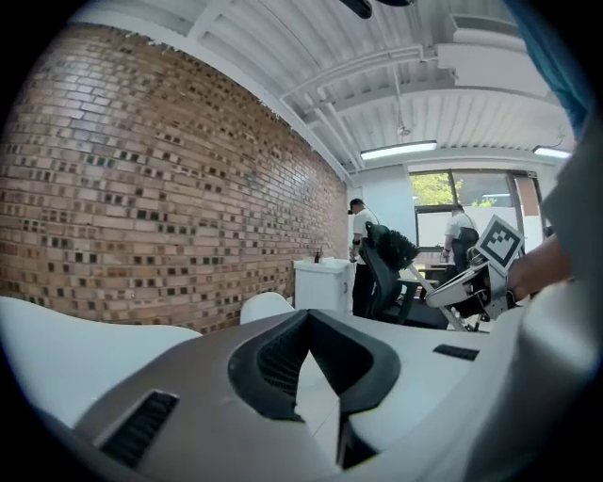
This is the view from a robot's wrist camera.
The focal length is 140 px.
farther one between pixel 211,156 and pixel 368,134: pixel 368,134
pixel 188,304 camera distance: 2.4 ft
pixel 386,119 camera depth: 5.6 ft
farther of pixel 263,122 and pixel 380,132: pixel 380,132
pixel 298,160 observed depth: 5.6 ft
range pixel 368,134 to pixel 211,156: 8.6 ft
